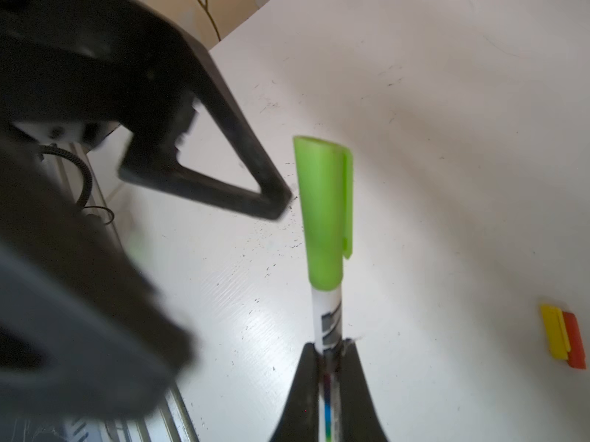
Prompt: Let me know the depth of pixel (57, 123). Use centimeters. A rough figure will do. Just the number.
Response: 10

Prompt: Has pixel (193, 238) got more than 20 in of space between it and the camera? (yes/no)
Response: No

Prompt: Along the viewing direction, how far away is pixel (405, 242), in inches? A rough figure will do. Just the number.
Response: 10

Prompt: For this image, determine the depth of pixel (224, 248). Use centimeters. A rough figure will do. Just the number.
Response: 34

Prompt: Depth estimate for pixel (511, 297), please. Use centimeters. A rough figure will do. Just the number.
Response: 21

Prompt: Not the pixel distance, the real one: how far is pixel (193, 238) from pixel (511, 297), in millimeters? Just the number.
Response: 374

